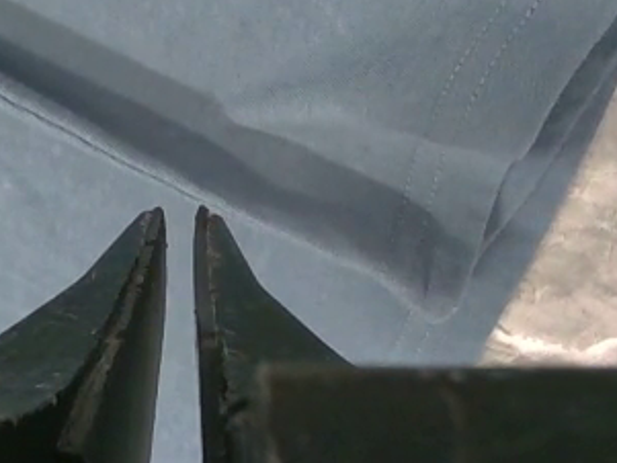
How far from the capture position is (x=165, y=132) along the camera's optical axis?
0.708 ft

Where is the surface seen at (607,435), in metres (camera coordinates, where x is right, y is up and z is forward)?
(0.012, -0.008, 0.035)

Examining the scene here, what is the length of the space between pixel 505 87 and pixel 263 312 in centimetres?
11.6

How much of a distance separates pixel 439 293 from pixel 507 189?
1.43 inches

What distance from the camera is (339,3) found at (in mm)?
189

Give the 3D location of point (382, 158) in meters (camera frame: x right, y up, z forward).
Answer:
(0.018, 0.019, 0.209)

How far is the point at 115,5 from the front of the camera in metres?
0.199

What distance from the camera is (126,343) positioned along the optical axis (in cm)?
10.2

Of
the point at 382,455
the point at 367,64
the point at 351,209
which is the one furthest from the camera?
the point at 351,209

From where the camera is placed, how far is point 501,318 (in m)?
0.228

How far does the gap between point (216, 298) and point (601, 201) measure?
133 mm

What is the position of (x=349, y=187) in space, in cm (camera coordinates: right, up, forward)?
(1.0, 1.2, 21.5)

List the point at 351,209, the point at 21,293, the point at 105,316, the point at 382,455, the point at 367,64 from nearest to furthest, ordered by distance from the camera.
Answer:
the point at 382,455, the point at 105,316, the point at 367,64, the point at 351,209, the point at 21,293

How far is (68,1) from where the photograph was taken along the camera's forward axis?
20.0cm

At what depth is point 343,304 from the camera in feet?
0.771

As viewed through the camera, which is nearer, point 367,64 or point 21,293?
point 367,64

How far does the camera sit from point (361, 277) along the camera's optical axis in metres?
0.229

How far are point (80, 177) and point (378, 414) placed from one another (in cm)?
20.5

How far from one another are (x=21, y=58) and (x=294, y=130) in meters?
0.078

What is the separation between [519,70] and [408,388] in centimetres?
16.7

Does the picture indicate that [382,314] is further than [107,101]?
Yes

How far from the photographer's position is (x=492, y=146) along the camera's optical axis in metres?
0.202

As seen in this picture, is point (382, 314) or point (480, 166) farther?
point (382, 314)
